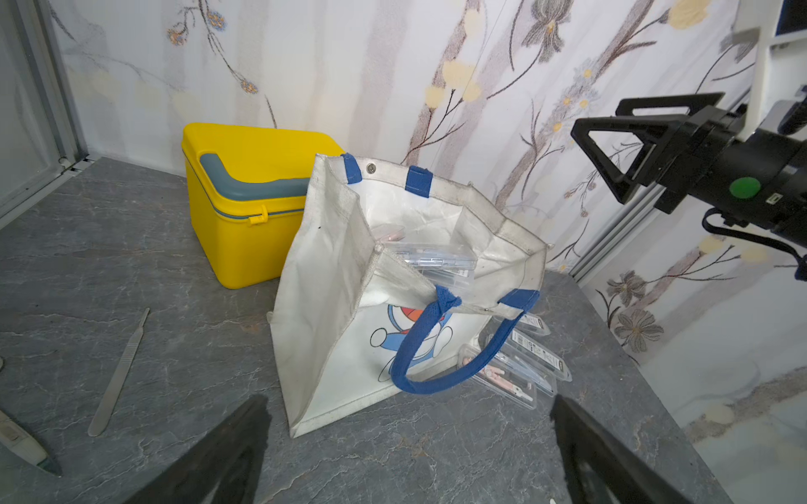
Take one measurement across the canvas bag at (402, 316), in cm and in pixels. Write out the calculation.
Real size ≈ 27.6 cm
Edge pixels: (280, 279), (500, 347)
Apparent size = √((500 − 280)² + (347 − 279)²) = 230 px
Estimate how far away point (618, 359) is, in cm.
64.7
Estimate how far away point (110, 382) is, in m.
0.265
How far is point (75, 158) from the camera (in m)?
0.442
